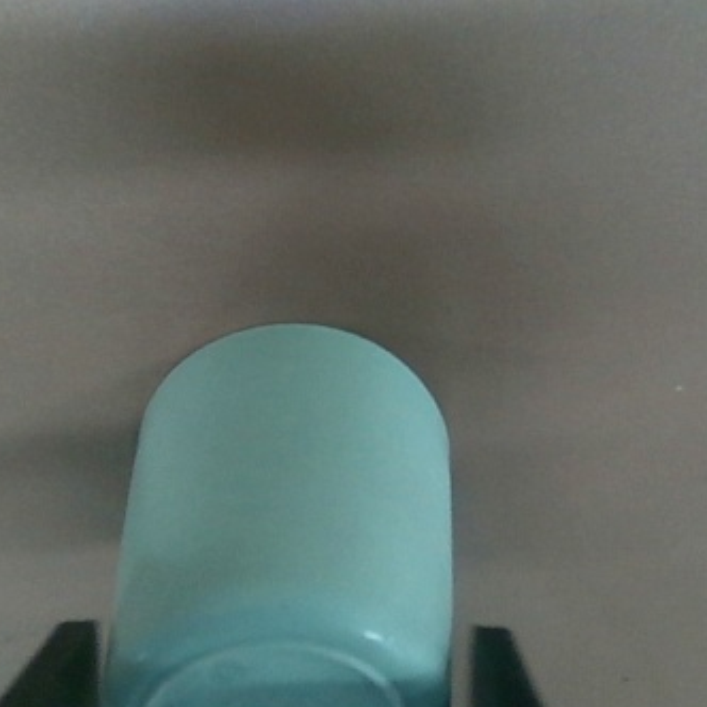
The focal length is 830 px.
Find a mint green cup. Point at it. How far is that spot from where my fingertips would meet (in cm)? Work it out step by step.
Where the fingertips would meet: pixel (291, 661), depth ≈ 16.4 cm
Mint green cup: pixel (277, 671), depth ≈ 12.0 cm
Forward = object depth - fingertip depth = 12.0 - 16.4 = -4.4 cm
Right of the fingertips ≈ 0.1 cm
Down from the fingertips ≈ -1.4 cm
Distance = sqrt(forward^2 + right^2 + down^2) = sqrt((-4.4)^2 + 0.1^2 + (-1.4)^2) = 4.6 cm
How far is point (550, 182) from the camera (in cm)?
17.7
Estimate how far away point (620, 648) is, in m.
0.233
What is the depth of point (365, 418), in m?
0.164
